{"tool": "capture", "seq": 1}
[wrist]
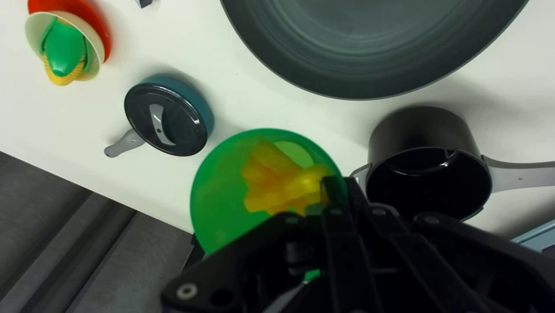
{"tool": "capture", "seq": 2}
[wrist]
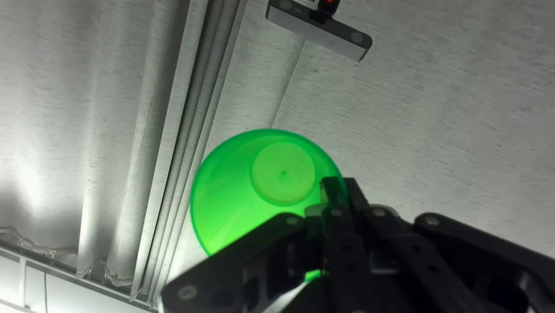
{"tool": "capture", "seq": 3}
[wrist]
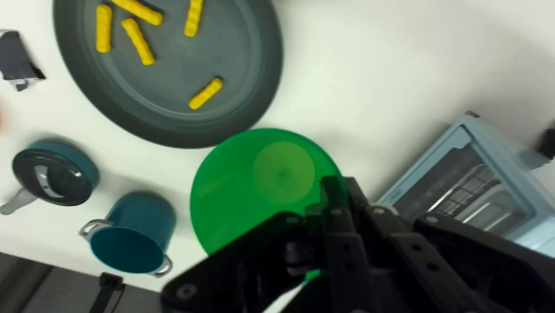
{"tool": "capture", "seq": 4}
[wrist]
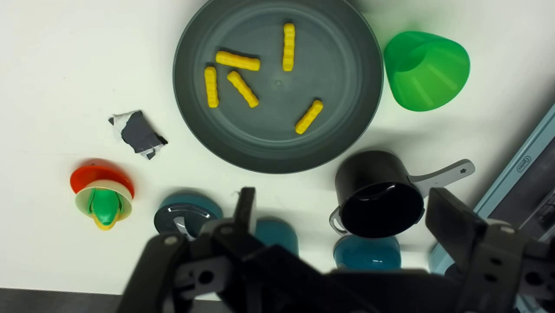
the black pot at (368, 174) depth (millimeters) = 425
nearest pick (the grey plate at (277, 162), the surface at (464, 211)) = surface at (464, 211)
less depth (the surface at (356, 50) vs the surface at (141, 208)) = surface at (356, 50)
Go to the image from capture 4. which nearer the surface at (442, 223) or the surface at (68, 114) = surface at (442, 223)
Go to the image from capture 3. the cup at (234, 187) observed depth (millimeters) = 193
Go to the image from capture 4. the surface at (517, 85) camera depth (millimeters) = 413
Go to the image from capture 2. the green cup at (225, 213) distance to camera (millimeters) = 181
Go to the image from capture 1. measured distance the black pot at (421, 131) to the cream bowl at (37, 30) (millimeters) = 422
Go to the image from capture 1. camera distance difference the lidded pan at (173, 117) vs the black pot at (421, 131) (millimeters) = 93
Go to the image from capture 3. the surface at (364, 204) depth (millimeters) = 137
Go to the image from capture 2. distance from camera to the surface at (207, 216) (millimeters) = 178
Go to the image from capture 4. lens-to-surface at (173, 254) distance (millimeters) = 101
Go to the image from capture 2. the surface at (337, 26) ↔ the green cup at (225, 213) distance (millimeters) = 416
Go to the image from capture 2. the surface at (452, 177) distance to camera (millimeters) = 1039
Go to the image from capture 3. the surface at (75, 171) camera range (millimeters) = 466
